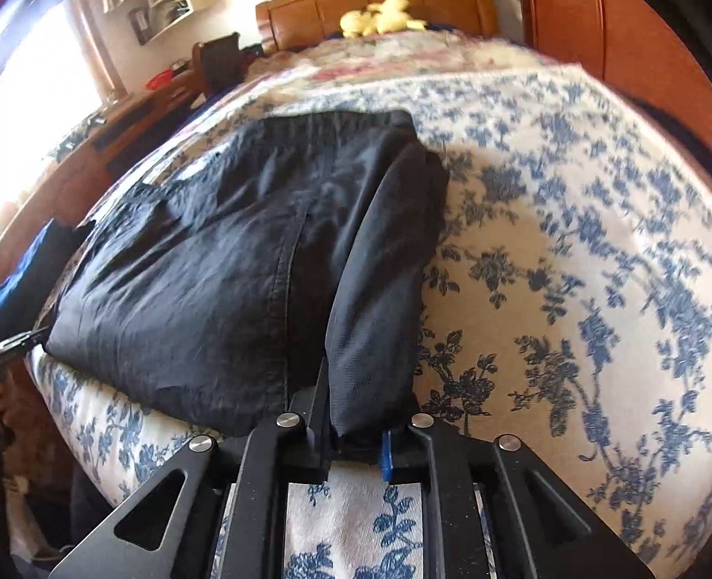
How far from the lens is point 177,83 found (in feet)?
3.915

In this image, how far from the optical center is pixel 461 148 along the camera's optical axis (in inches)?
11.37

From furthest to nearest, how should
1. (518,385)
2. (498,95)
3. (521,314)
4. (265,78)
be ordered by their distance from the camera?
(265,78), (498,95), (521,314), (518,385)

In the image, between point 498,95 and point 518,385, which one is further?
point 498,95

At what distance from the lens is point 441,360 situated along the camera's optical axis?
0.143 metres

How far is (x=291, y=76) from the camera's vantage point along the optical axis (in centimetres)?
89.5

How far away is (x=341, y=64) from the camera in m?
0.894

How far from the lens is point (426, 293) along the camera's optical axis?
17.6 centimetres

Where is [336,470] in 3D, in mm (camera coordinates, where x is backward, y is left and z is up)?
(-113, 9, -84)

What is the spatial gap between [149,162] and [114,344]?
817 mm

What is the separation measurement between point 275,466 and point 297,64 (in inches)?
60.82

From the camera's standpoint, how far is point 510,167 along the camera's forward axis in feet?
0.825

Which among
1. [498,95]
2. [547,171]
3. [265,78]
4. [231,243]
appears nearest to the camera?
[231,243]

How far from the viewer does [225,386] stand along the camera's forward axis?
0.132 m

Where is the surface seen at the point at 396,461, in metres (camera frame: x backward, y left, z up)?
(-0.068, -0.011, -0.047)

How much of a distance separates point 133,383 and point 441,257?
9.29 inches

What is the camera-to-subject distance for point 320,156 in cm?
24.2

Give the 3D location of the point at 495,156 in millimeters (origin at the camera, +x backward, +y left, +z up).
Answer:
(-268, -156, 148)

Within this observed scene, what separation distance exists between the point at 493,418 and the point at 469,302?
7.3 cm

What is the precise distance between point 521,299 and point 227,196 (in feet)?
0.834

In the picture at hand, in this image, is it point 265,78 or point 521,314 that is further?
point 265,78

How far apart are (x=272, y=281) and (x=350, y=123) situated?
198 mm
